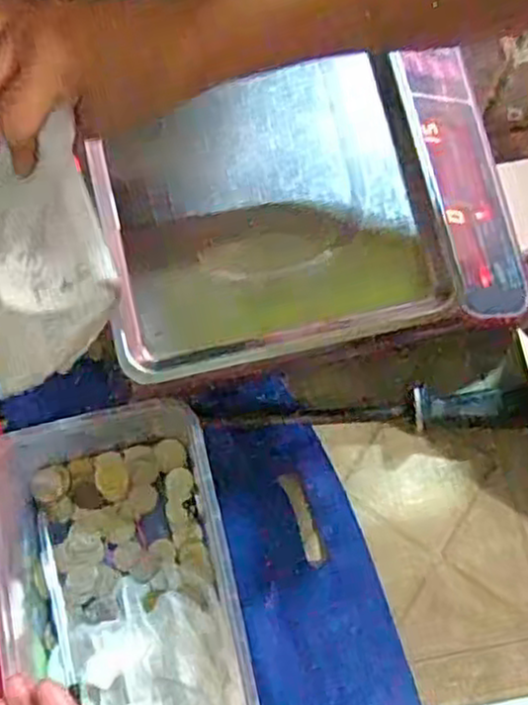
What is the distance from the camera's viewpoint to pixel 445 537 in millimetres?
576

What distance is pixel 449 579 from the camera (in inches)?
22.42

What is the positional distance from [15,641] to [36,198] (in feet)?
0.99

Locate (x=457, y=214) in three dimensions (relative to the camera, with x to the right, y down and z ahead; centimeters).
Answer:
(14.7, -10.4, 57.9)

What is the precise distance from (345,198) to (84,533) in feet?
1.05

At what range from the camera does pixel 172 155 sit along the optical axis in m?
0.53

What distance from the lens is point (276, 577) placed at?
0.57 metres

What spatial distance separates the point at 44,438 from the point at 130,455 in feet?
0.24

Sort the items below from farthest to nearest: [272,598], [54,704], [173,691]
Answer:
[272,598], [173,691], [54,704]

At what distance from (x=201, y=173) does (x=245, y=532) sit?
27.0cm

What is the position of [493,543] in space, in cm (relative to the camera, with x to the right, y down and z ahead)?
(17.7, 14.7, 57.4)

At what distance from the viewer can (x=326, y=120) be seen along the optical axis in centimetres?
54.3

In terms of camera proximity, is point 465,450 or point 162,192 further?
point 465,450

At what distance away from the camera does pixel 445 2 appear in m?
0.41

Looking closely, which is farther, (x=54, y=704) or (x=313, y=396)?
(x=313, y=396)

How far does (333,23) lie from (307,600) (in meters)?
0.40

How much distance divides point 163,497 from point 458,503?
0.749ft

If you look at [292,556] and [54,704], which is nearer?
[54,704]

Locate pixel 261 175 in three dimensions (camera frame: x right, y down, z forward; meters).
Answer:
(-0.002, -0.125, 0.539)

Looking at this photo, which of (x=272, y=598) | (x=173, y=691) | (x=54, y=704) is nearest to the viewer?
(x=54, y=704)

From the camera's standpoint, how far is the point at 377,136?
0.55 metres

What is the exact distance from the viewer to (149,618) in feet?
1.75

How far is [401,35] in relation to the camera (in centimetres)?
42.2
